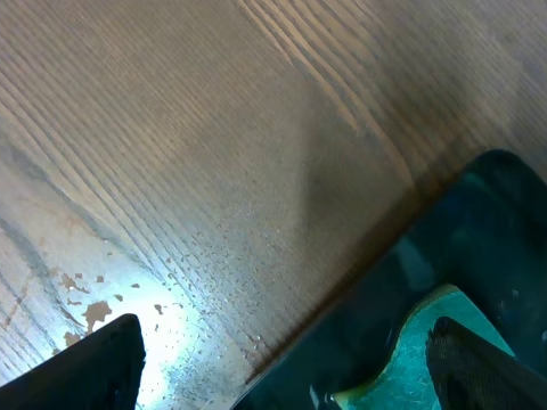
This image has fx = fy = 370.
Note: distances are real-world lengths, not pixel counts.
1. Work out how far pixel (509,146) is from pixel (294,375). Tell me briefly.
Straight line: 24 centimetres.
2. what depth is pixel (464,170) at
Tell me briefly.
Close to 28 centimetres.
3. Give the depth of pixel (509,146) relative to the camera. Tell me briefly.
Roughly 29 centimetres from the viewpoint.
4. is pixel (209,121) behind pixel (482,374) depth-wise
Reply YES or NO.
YES.
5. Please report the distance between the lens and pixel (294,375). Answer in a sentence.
I'd say 26 centimetres.
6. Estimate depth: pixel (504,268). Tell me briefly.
28 centimetres from the camera.
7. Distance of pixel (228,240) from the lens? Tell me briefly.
Estimated at 27 centimetres.
